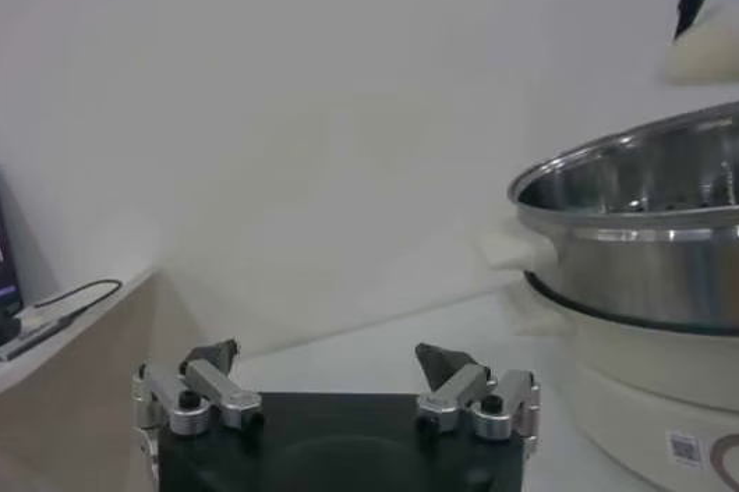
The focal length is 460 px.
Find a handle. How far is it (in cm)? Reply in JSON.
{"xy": [513, 247], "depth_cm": 34.5}
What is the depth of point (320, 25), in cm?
63.5
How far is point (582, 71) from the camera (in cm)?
61.4
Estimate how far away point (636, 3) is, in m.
0.583
